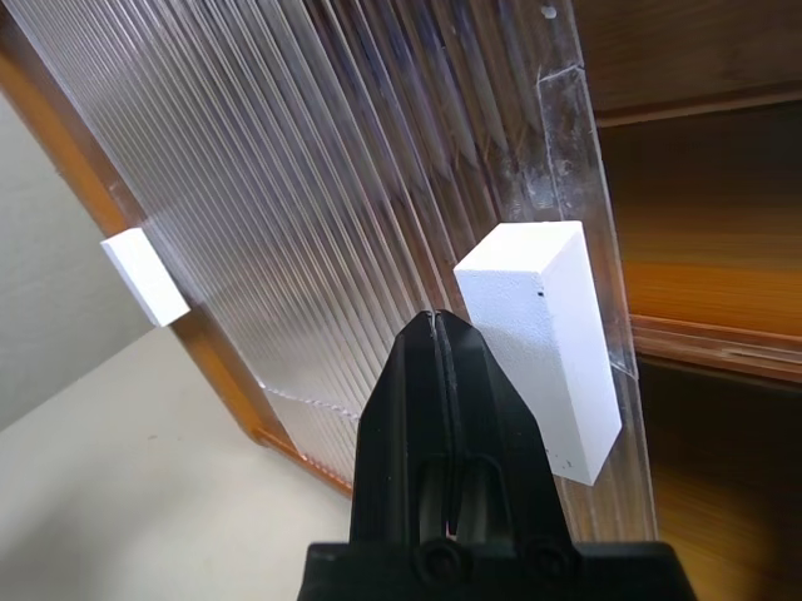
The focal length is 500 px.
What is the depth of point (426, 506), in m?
0.070
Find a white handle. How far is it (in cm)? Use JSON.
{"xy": [552, 339], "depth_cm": 9.2}
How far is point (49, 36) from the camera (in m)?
0.213
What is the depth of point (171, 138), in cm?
19.9
